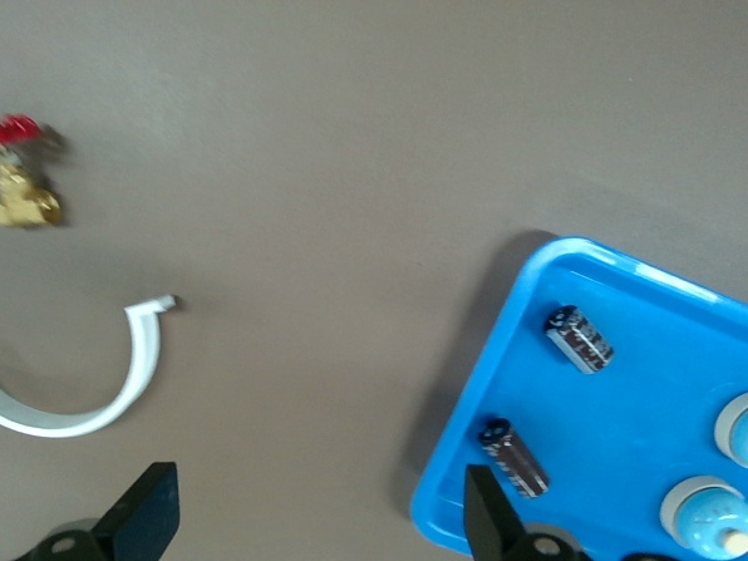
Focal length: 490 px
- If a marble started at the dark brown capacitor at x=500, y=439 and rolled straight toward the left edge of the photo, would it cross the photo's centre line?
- Yes
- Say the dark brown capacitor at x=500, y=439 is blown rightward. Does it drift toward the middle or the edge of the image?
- The edge
